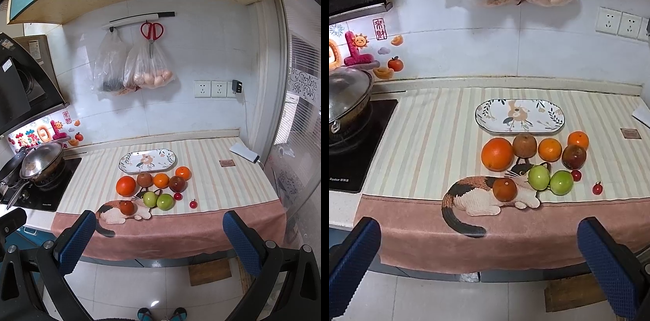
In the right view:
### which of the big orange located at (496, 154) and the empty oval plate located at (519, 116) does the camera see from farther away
the empty oval plate

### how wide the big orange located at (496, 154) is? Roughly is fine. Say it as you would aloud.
eight centimetres

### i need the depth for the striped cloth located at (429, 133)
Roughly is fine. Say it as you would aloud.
seventy-one centimetres

